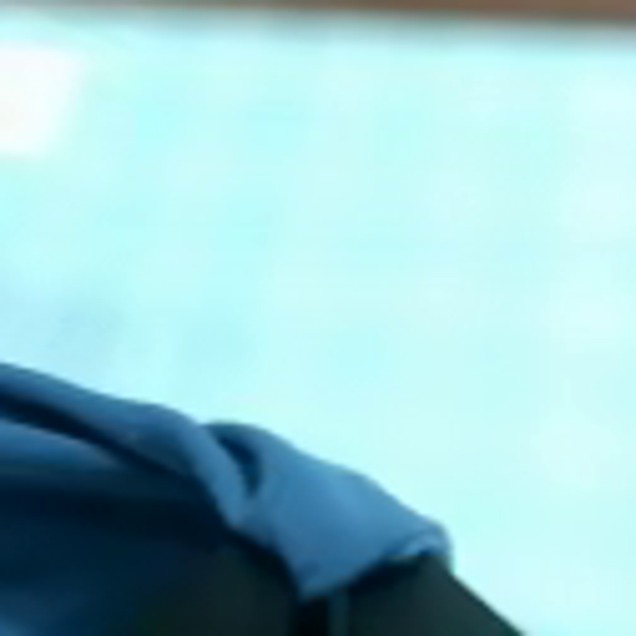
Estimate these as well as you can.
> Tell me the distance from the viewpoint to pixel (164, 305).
633 mm.
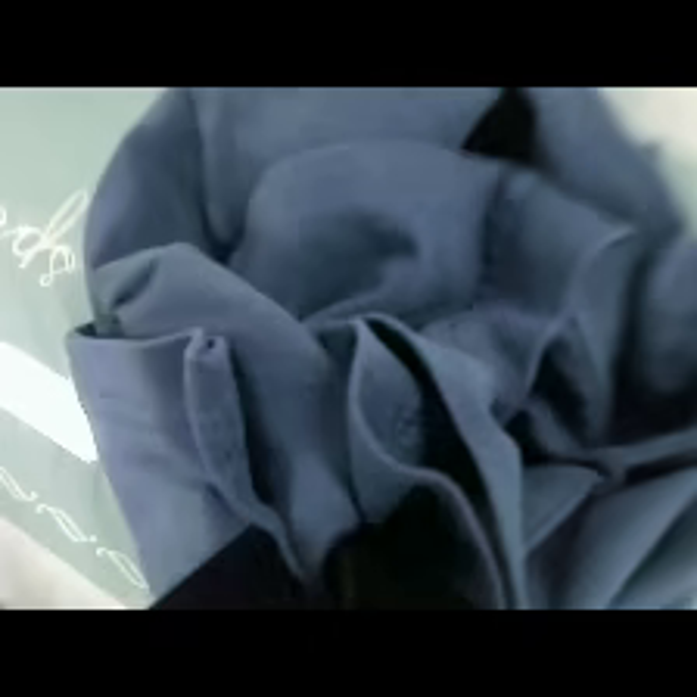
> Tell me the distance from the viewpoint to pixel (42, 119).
303 mm.
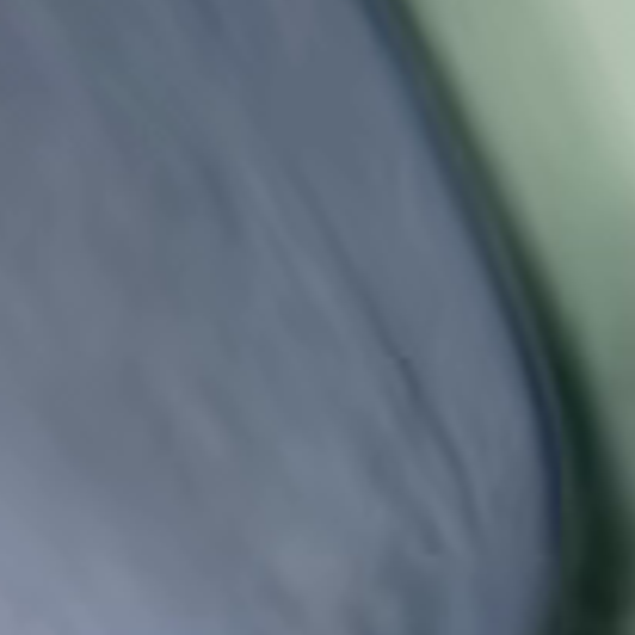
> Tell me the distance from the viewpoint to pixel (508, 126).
116 mm.
